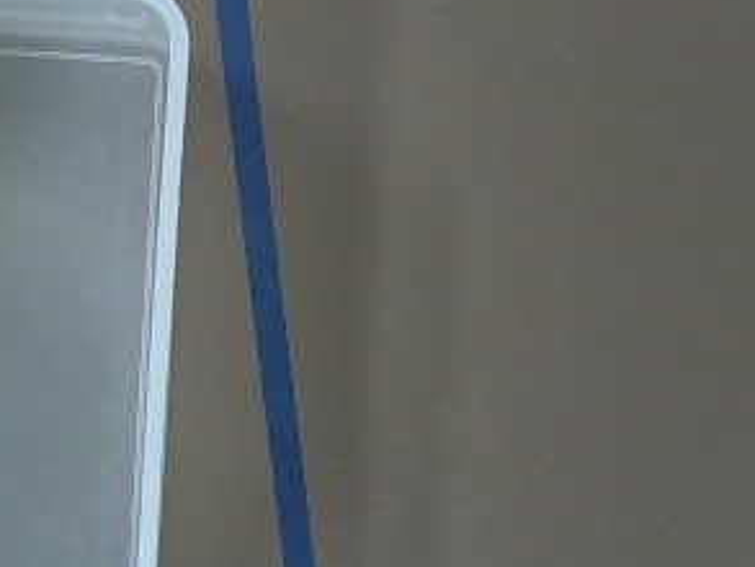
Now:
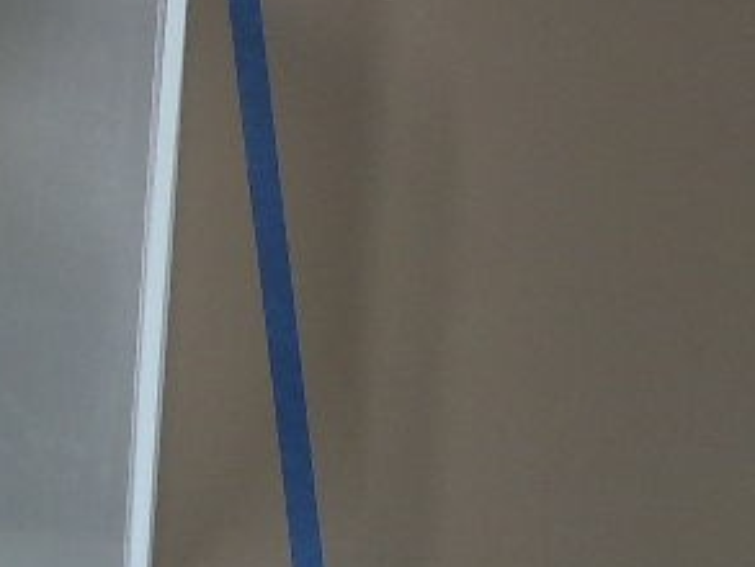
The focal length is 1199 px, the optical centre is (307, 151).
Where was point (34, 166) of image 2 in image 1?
[33, 256]
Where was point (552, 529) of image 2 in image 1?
out of view
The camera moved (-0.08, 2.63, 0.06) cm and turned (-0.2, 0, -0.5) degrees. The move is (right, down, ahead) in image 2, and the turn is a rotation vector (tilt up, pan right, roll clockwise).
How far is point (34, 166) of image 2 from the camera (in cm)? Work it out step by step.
Match in image 1: (33, 256)
Lens distortion: small
Corrected for the turn = (33, 256) rotated by (0.2, 0, 0.5) degrees = (32, 249)
Parallax in y = 249 - 166 = 83 px
Pixels from centre = 249 - 151 = 98 px
Depth = (focal length · move down - pixels from centre · move ahead) / parallax = (1199 · 2.63 - 98 · 0.06) / 83 = (3153.37 - 5.88) / 83 = 3147.49 / 83 = 37.9 cm
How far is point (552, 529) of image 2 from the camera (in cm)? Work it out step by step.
Match in image 1: out of view, so can't triangulate
Depth by eye ≈ 38.2 cm
